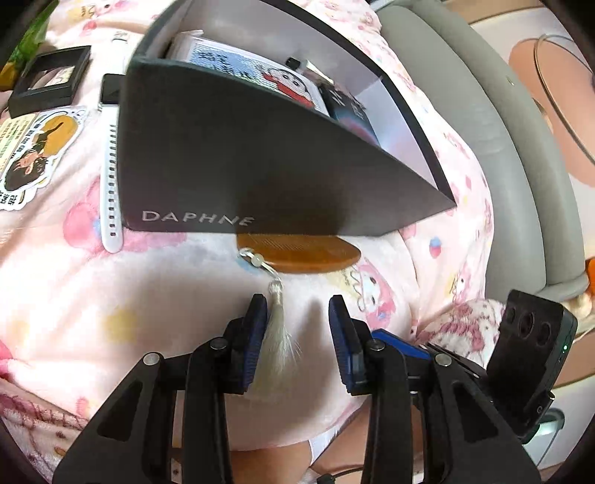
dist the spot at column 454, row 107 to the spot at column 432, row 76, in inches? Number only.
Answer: 6.7
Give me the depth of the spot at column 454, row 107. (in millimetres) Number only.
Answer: 591
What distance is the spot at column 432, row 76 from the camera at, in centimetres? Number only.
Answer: 61.7
